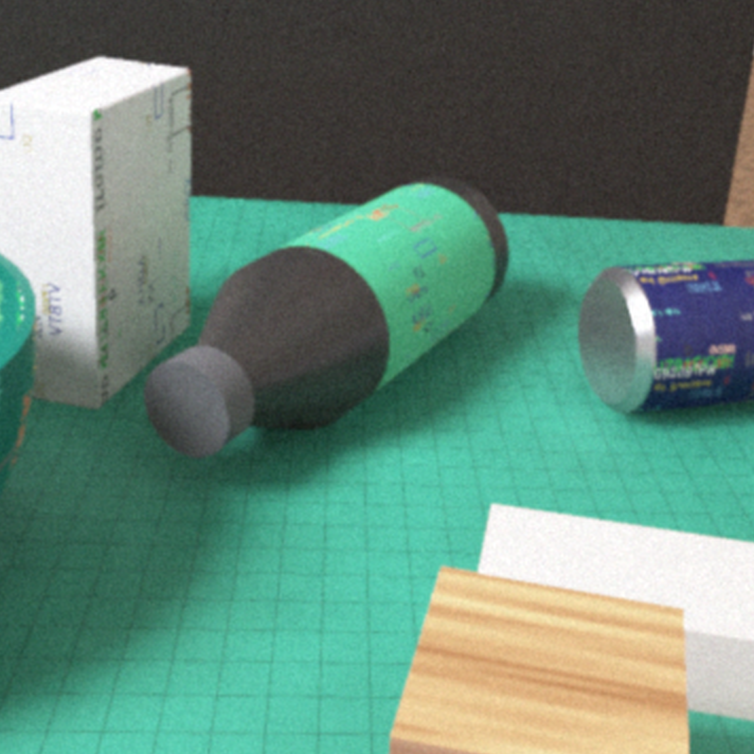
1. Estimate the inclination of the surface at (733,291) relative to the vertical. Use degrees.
roughly 60°
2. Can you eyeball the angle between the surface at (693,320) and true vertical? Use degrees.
roughly 36°
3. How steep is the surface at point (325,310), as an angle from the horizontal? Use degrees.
roughly 48°
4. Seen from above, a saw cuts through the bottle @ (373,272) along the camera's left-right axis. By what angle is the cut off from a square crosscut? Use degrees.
roughly 27°
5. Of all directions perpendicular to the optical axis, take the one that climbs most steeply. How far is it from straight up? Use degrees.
roughly 26°
